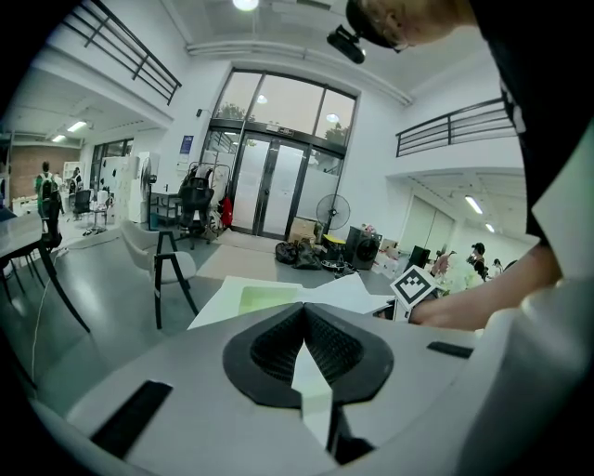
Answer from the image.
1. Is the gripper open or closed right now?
Partly open
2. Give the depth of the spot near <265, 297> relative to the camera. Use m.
around 0.40 metres
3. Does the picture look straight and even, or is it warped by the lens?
It is strongly warped by a wide fisheye lens, with dark corners around the edges.
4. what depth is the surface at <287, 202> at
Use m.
around 3.31 metres
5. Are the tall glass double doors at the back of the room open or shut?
The glass double doors are shut.
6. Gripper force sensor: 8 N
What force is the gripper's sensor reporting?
The gripper force sensor reports 8 N.
